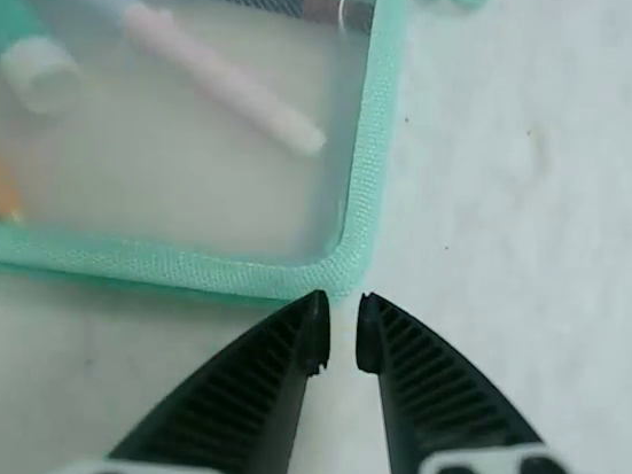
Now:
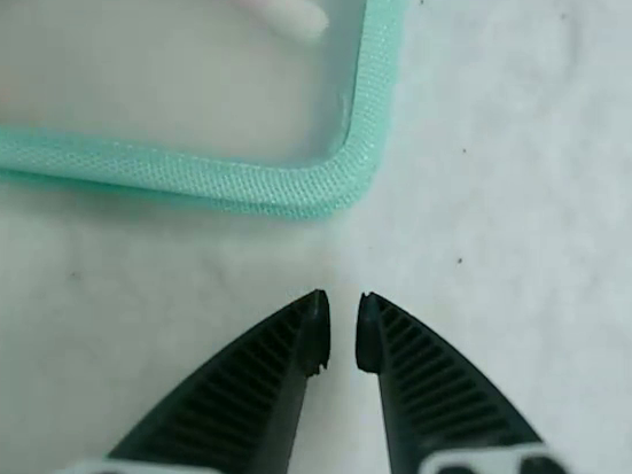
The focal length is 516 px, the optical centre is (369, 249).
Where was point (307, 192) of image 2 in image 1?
[305, 285]
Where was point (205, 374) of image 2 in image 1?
on the gripper
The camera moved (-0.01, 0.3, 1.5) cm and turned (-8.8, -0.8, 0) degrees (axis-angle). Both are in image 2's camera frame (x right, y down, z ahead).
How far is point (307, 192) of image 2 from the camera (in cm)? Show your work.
Same point in image 1: (305, 285)
Lens distortion: small
With the camera's turn undone = (305, 285) rotated by (8.8, 0.8, 0) degrees = (312, 206)
Disparity in y = 206 - 192 = 14 px
Pixels from centre = 206 - 249 = -43 px
Depth = (focal length * move down - pixels from centre * move ahead) / disparity = (516 * 0.3 - (-43) * 1.5) / 14 = (154.8 - (-64.5)) / 14 = 219.3 / 14 = 15.7 cm
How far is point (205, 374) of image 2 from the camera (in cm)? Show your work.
Same point in image 1: it moves with the camera, so can't triangulate
Depth by eye: about 10.4 cm
